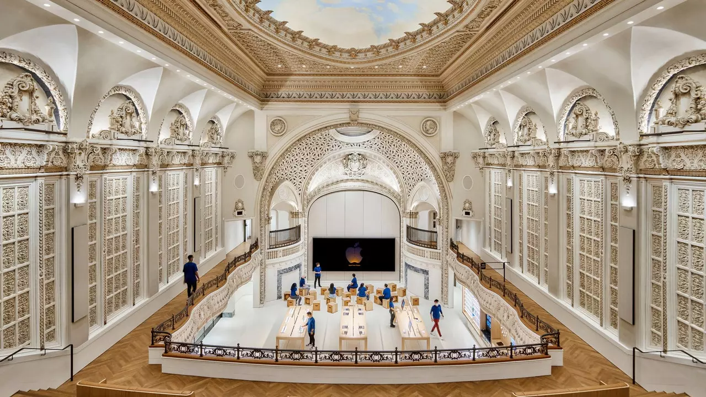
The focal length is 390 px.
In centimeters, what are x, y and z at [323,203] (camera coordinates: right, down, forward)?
(-154, 27, 2041)

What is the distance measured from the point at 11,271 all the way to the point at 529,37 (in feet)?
31.1

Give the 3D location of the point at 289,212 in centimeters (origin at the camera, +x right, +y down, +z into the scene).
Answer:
(-313, 69, 1919)

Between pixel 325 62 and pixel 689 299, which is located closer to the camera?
pixel 689 299

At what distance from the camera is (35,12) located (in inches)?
192

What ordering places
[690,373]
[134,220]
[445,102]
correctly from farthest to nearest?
[445,102]
[134,220]
[690,373]

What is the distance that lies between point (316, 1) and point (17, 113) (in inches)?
210

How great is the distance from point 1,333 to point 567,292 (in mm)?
10536

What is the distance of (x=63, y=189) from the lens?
6.50 m

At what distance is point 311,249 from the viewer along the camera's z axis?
20.4 metres

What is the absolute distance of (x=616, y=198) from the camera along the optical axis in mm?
7320

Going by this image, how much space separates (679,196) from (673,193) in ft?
0.28

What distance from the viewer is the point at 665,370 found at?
613cm

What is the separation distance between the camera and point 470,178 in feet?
47.6

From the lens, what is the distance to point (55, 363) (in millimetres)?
6238

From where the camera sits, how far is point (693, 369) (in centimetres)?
573

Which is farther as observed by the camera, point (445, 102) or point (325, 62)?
point (445, 102)

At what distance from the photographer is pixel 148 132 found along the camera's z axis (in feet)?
29.0

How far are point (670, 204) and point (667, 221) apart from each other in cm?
28

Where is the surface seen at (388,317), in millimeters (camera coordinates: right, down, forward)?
(1386, 4705, 15477)

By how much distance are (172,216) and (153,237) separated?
4.20 feet

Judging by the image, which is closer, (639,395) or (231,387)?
(639,395)

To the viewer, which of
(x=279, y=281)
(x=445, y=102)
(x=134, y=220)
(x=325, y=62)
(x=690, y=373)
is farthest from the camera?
(x=279, y=281)
